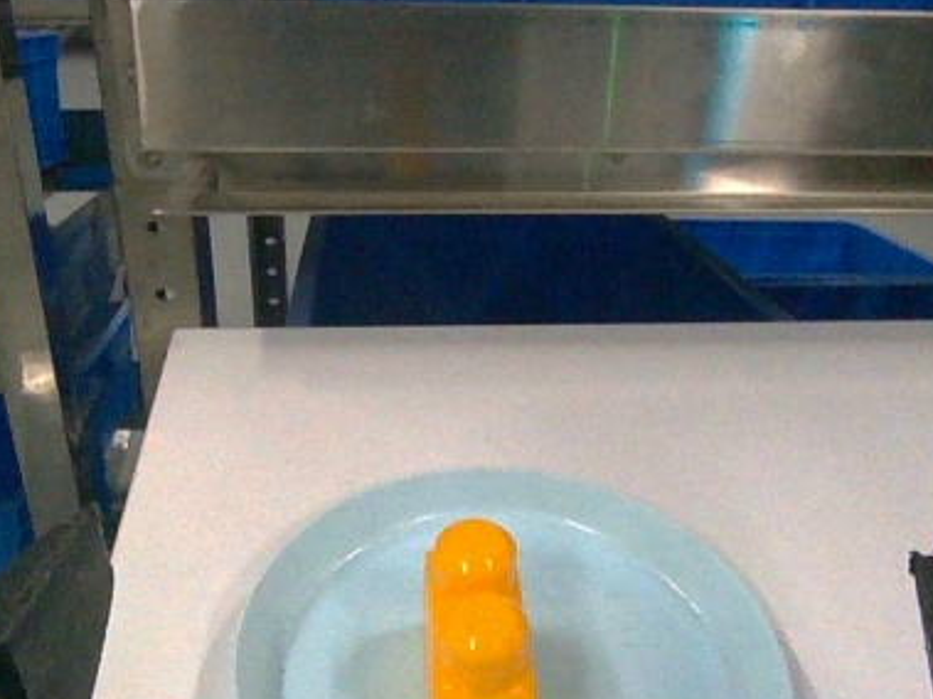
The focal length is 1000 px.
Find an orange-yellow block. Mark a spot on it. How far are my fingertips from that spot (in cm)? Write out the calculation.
Where the fingertips would meet: at (507, 562), depth ~ 10.0 cm
Orange-yellow block: at (478, 628), depth ~ 28.7 cm
Ahead = object depth - fingertip depth = 28.7 - 10.0 = 18.7 cm
Right of the fingertips ~ 0.8 cm
Down from the fingertips ~ 6.2 cm
Straight-line distance = sqrt(ahead**2 + right**2 + down**2) = sqrt(18.7**2 + 0.8**2 + 6.2**2) = 19.7 cm
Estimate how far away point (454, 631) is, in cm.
28.9
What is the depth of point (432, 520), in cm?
40.1
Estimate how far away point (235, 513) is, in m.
0.41
